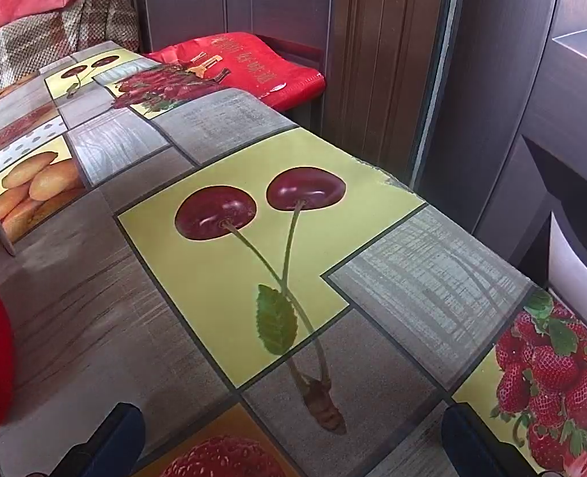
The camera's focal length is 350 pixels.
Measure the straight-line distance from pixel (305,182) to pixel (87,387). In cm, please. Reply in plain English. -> Going straight from pixel (305,182) to pixel (87,387) covers 14.0 cm.
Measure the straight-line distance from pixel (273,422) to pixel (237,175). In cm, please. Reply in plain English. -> Going straight from pixel (273,422) to pixel (237,175) covers 13.2 cm.
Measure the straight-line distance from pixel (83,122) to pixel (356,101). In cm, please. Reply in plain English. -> Going straight from pixel (83,122) to pixel (356,101) covers 25.4 cm.
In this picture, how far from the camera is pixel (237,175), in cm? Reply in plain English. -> The distance from the camera to pixel (237,175) is 19.2 cm.
